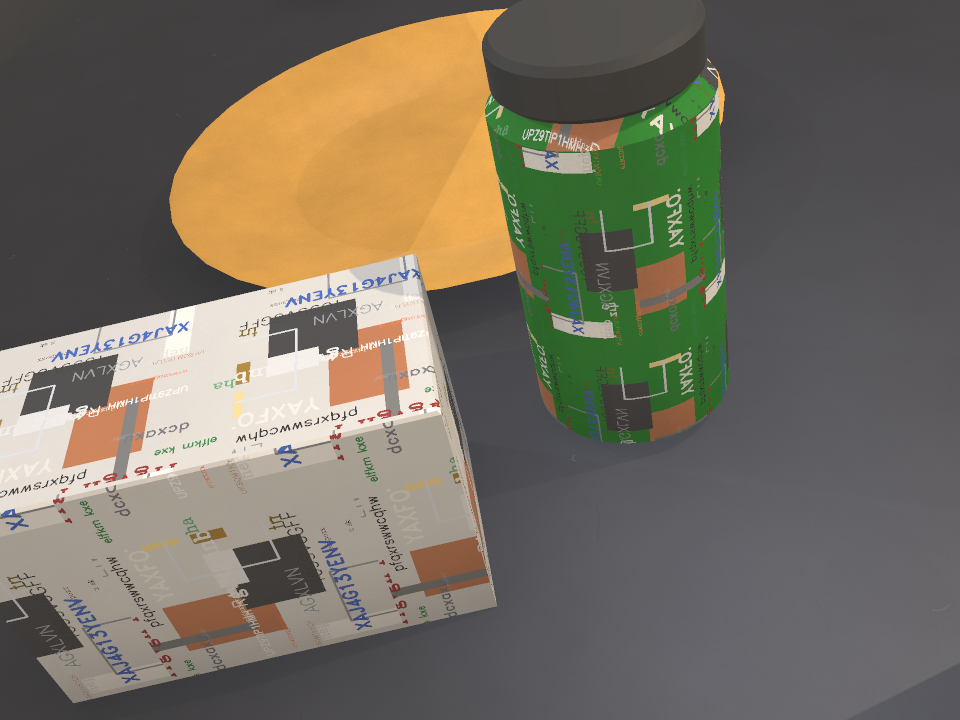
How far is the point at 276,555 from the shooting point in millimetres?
256

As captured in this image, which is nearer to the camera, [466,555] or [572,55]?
[572,55]

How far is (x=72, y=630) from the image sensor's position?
26.3 centimetres

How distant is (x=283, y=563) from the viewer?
0.847 ft

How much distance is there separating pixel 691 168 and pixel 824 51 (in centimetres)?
27.7

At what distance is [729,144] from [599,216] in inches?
8.17

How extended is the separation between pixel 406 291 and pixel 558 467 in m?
0.082

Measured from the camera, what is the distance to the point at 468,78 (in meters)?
0.526

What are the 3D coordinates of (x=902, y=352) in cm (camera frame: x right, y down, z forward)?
(13.6, -0.2, 32.7)

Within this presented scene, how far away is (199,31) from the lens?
0.669 m

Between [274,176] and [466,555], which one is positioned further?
[274,176]

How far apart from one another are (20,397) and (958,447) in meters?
0.261

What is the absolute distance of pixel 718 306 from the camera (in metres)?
0.295

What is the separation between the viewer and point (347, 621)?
276 millimetres

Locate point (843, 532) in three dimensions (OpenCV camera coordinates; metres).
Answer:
(0.100, 0.047, 0.279)

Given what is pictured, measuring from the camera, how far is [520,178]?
10.34 inches

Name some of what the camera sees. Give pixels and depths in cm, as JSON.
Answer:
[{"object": "jar", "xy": [614, 208], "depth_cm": 25.6}]

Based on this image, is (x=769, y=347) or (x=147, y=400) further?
(x=769, y=347)
